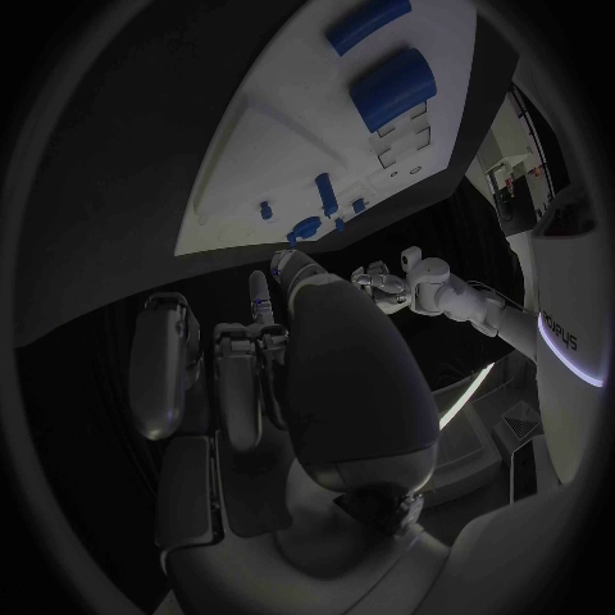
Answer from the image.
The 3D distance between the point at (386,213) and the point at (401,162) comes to 32.6 cm.
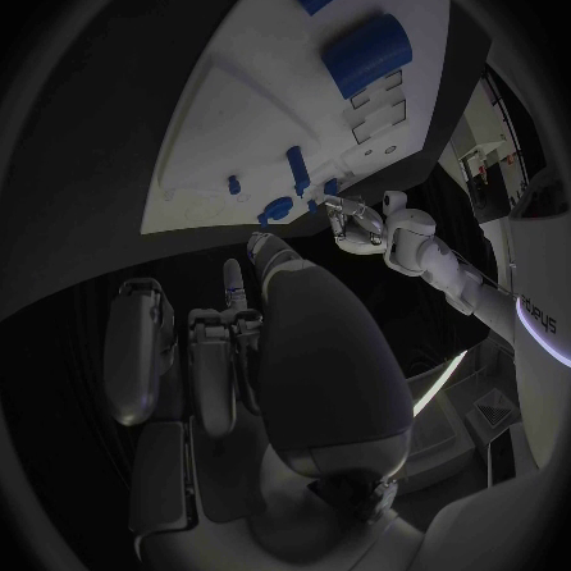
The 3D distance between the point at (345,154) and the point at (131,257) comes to 40.1 cm.
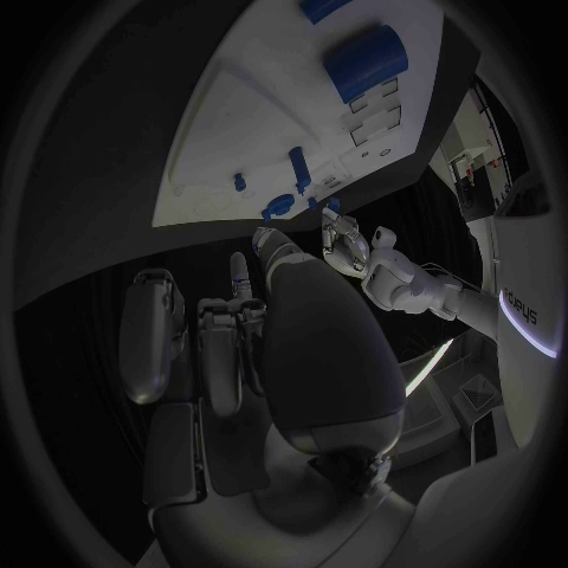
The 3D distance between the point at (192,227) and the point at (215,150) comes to 19.7 cm.
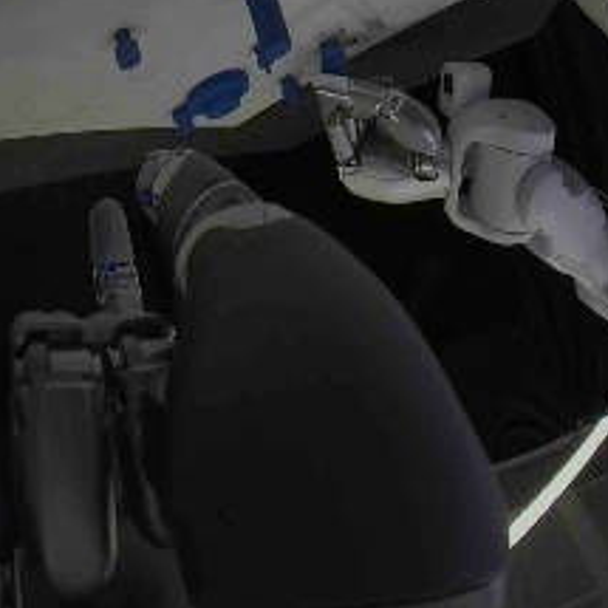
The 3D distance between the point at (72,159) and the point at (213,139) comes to 22.4 cm.
